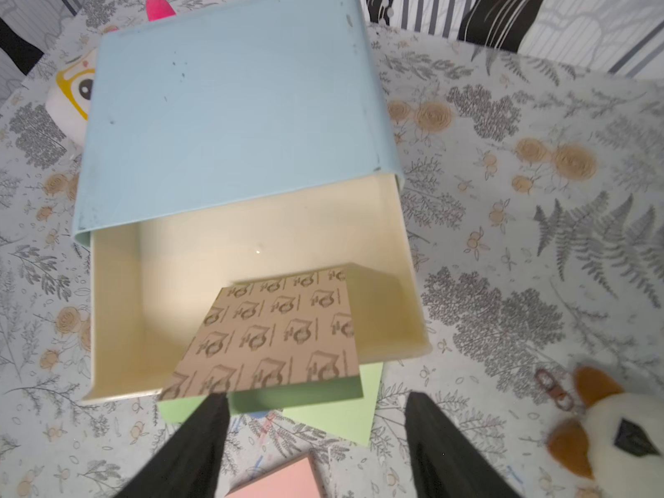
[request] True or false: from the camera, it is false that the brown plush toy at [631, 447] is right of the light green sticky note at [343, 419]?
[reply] False.
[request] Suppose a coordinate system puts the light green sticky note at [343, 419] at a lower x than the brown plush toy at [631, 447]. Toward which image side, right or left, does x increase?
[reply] Right.
